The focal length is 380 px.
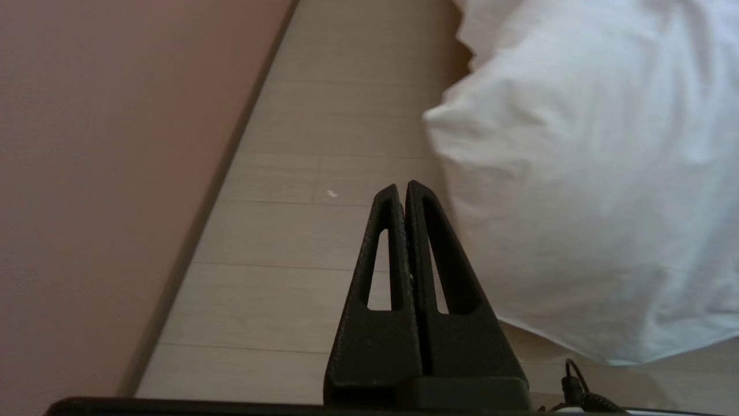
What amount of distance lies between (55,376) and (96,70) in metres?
0.457

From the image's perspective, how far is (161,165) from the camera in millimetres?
768

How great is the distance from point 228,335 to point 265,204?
0.342 m

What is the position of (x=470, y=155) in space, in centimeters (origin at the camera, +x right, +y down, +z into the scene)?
(12.8, -7.3, 48.2)

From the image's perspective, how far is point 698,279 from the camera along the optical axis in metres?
0.479

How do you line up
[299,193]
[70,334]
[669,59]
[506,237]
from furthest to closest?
1. [299,193]
2. [70,334]
3. [506,237]
4. [669,59]

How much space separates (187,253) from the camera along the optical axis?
87.2cm

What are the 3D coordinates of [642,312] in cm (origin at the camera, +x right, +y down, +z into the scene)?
(36.0, 13.2, 49.9)

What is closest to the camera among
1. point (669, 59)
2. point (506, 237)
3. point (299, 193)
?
point (669, 59)

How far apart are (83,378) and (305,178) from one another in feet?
2.069

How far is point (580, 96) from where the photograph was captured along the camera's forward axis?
0.414 meters

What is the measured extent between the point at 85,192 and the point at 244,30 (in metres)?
0.774

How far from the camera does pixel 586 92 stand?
1.353ft

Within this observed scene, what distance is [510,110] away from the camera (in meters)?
0.443

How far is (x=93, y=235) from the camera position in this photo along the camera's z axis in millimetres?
600

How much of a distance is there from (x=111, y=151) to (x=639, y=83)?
0.749m

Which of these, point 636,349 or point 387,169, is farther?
point 387,169

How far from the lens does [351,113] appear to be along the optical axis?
48.57 inches

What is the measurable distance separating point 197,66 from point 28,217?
20.93 inches

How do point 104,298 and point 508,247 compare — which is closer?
point 508,247

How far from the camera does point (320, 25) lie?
64.24 inches

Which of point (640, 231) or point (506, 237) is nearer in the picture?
point (640, 231)

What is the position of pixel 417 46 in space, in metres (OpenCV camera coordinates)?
(0.190, -0.659, 1.510)
